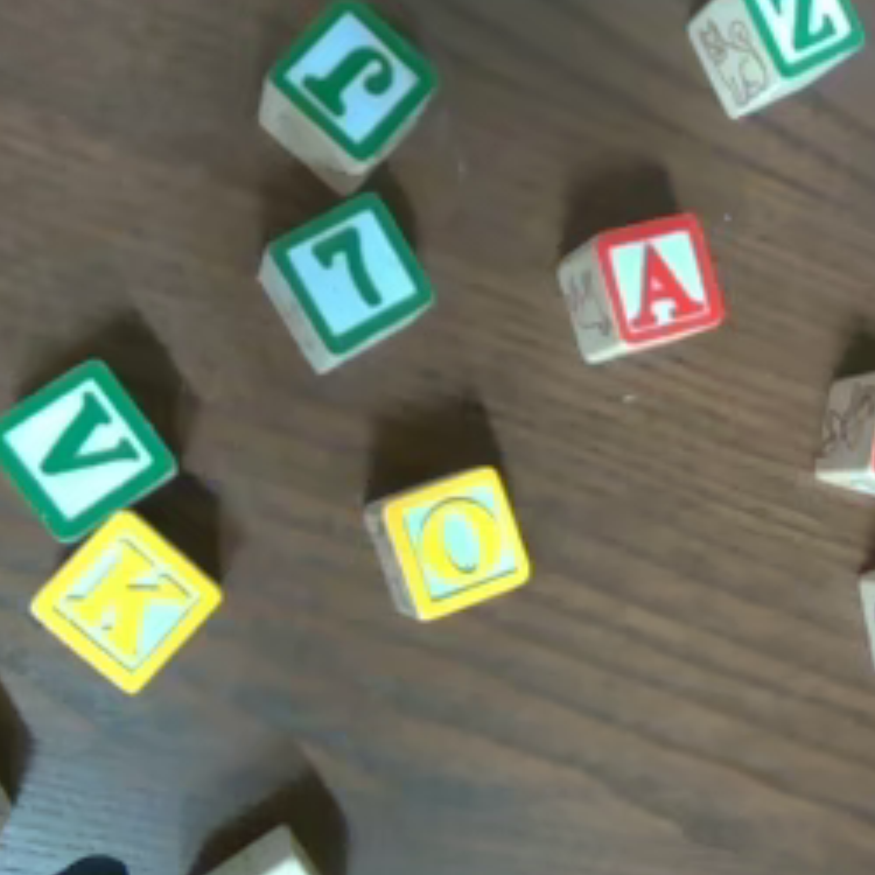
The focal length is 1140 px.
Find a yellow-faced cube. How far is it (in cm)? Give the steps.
Pixel: (131, 596)
Edge pixels: (73, 553), (176, 648)
Size in pixels = √((176 − 73)² + (648 − 553)²) = 140 px
True size ≈ 3.0 cm
Distance = focal length × true size ÷ size in pixels = 1140 × 3.0 ÷ 140 = 24.4 cm
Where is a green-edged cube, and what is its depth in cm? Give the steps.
Pixel: (75, 446)
Edge pixels: (21, 493), (138, 410)
Size in pixels = √((138 − 21)² + (493 − 410)²) = 143 px
True size ≈ 3.0 cm
Distance = focal length × true size ÷ size in pixels = 1140 × 3.0 ÷ 143 = 23.9 cm
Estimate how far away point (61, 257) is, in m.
0.273
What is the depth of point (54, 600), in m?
0.245
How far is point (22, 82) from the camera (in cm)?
27.1
